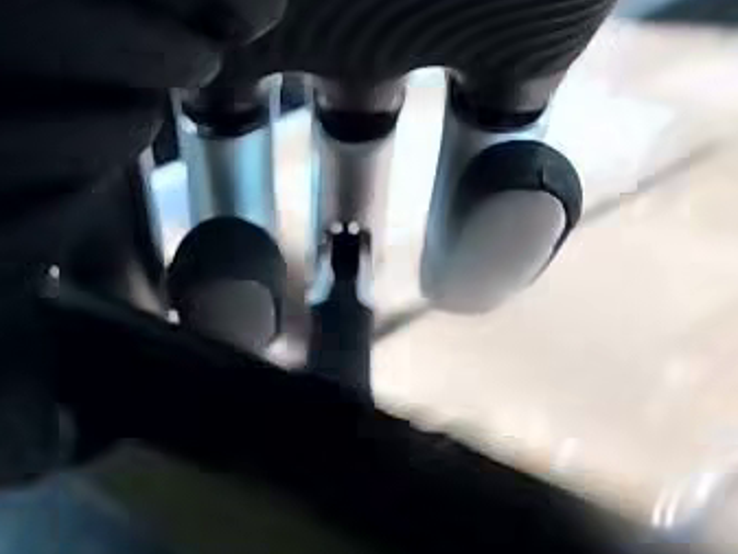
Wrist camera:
Seen from the camera, point (568, 509) lies at a depth of 66 mm.
The camera's distance to point (360, 307) comes out to 129 mm.
Seen from the camera, point (487, 174) lies at a depth of 117 mm.
In terms of distance to the camera, between point (198, 9) and point (195, 237) the larger belongs to point (195, 237).
